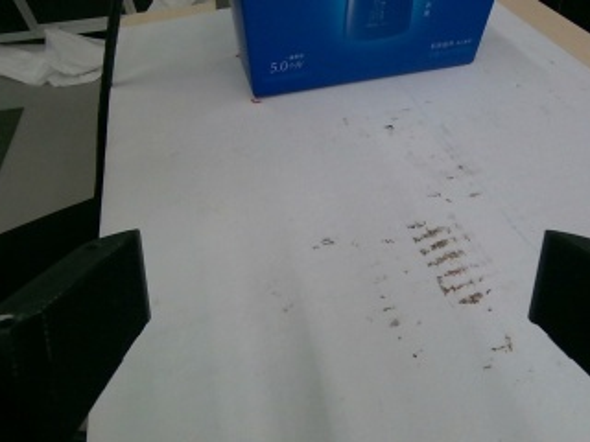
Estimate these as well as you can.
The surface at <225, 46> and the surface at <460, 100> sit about 27.6 centimeters from each other.
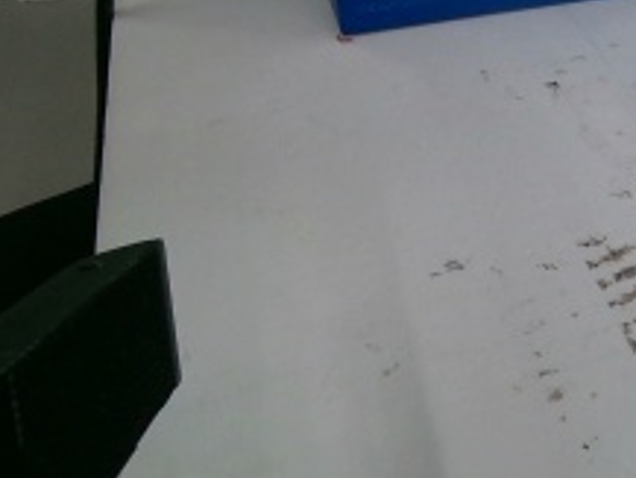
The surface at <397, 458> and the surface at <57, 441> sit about 19.1 centimeters from each other.
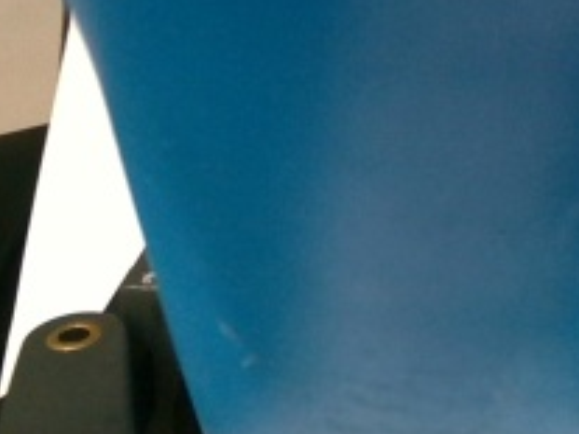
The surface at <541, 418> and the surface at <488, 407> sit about 0.6 centimeters from each other.
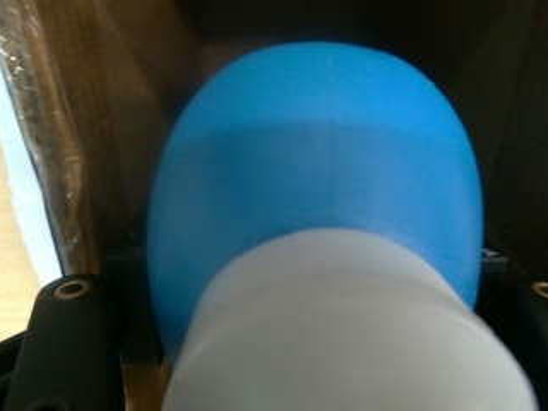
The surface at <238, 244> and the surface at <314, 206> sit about 1.8 centimeters from each other.
